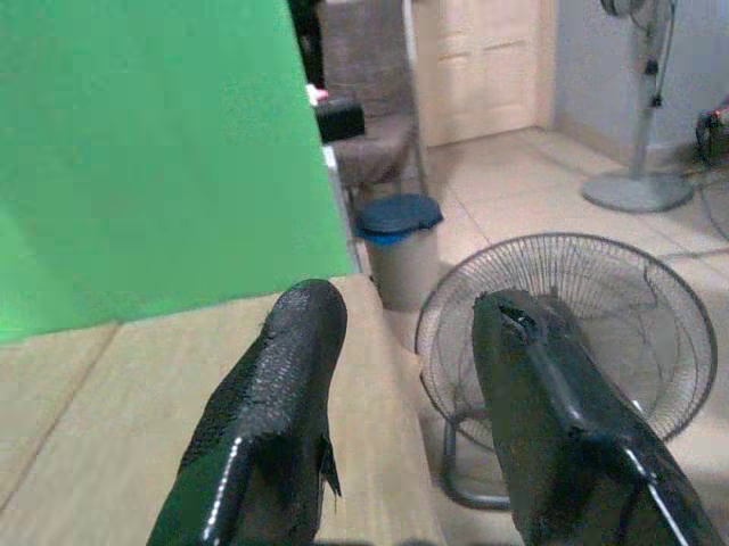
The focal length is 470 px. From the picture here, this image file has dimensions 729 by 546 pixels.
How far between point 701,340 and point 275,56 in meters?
0.656

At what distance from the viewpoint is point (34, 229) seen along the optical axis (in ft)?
1.144

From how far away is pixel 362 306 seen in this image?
0.363 metres

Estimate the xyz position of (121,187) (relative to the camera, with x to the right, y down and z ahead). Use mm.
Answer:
(-181, -62, 338)

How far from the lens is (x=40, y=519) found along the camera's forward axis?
25.6 cm

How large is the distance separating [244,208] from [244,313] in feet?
0.285

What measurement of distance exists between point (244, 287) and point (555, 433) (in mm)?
353

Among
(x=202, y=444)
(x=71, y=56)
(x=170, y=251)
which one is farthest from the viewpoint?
(x=170, y=251)

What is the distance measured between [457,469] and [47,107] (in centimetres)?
89.0

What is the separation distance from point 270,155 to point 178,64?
81 mm

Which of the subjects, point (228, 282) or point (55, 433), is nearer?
point (55, 433)

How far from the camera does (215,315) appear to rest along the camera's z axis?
387mm

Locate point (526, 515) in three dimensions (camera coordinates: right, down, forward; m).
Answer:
(0.025, 0.039, 0.074)

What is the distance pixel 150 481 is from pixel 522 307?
26.2 centimetres

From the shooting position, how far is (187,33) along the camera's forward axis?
0.293m

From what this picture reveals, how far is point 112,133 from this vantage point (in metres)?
0.319

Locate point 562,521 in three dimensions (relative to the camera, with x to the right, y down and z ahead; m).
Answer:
(0.027, 0.035, 0.066)

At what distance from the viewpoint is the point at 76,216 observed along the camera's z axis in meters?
0.346

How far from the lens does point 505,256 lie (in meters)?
0.704

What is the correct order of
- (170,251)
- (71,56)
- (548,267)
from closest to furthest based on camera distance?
(71,56), (170,251), (548,267)

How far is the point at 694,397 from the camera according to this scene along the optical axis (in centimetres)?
67.2

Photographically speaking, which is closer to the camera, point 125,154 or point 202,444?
point 202,444
